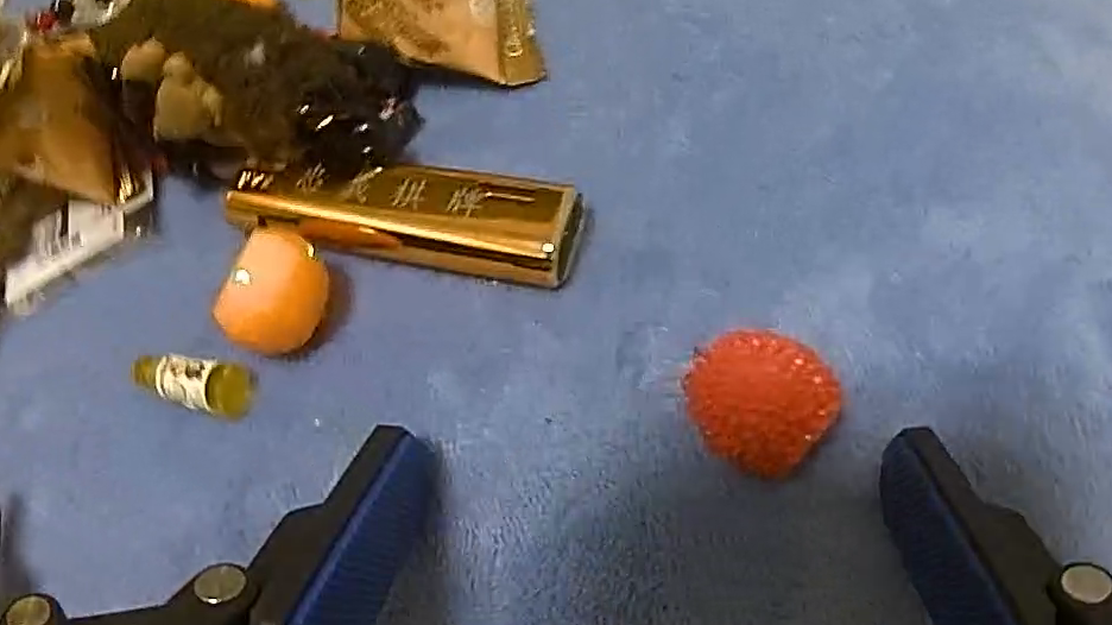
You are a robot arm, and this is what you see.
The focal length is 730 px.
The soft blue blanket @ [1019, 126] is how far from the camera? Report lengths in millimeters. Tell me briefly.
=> The soft blue blanket @ [1019, 126] appears at a camera distance of 148 mm.
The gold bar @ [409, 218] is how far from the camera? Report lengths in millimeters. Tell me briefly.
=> The gold bar @ [409, 218] appears at a camera distance of 136 mm.
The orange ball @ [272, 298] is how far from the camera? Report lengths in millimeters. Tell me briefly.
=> The orange ball @ [272, 298] appears at a camera distance of 120 mm.
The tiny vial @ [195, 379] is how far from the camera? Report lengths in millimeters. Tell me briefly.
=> The tiny vial @ [195, 379] appears at a camera distance of 117 mm.
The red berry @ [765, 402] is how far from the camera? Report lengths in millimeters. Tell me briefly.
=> The red berry @ [765, 402] appears at a camera distance of 108 mm.
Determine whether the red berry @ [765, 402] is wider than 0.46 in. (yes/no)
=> yes
